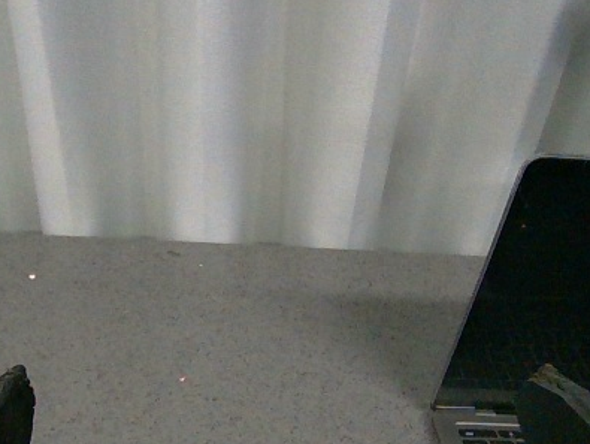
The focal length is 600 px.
Need the closer of the surface at (211,227) and the laptop near (583,329) to the camera.
laptop near (583,329)
how far away is the laptop near (583,329) from the surface at (565,277)
[millimetres]
50
Depth to the surface at (247,441), please. [millimetres]
400
Range to the surface at (227,362) (millimetres)?
471
